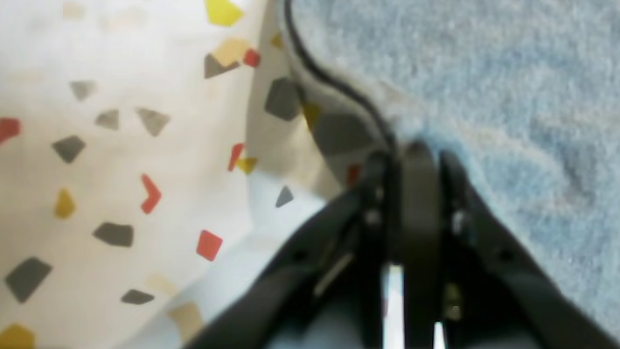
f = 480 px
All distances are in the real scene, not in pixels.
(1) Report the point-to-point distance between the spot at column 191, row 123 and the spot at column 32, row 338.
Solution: 7.8 centimeters.
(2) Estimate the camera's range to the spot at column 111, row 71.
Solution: 16.8 centimeters.
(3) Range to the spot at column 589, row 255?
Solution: 15.8 centimeters.
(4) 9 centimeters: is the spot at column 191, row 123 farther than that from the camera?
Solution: Yes.
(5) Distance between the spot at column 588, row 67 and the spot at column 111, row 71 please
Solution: 17.0 centimeters.
